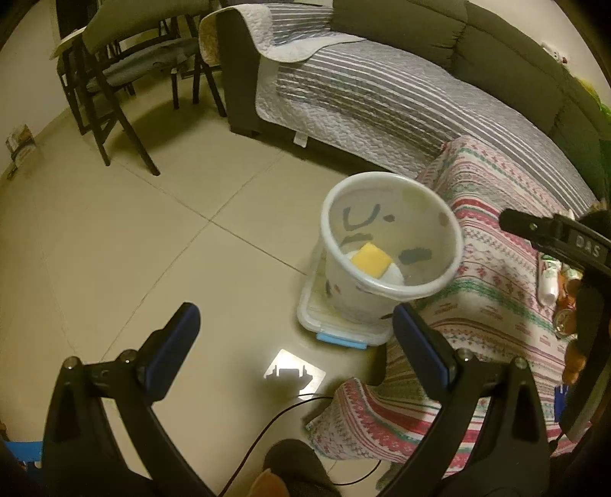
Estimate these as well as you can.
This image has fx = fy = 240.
**Can you tell how much farther the camera is from the floor at pixel [153, 237] than from the white bin at pixel [450, 229], in inches? Number only.**
13.1

**What depth would a depth sensor at the camera report for the spot at [231, 267], in inches? Number only.**
21.9

**distance camera the yellow square sponge at pixel [372, 260]
(in inches) Number only.**
15.8

**Is the camera closer to the spot at [407, 324] than to the spot at [224, 146]? Yes or no?**
yes

**How far away does the spot at [206, 260] sit from the point where this was shot, in inches? Number only.**
22.2

**What's the extra depth of the spot at [291, 237] beyond the spot at [371, 179], in inches? Number only.**
11.8

**Between the white bin at pixel [450, 229] and the yellow square sponge at pixel [372, 260], how far is it, in inches? Number only.**
6.4

**Please tell me the depth of the spot at [309, 60] as seen from the camera. (in inches) Number only.**
19.1

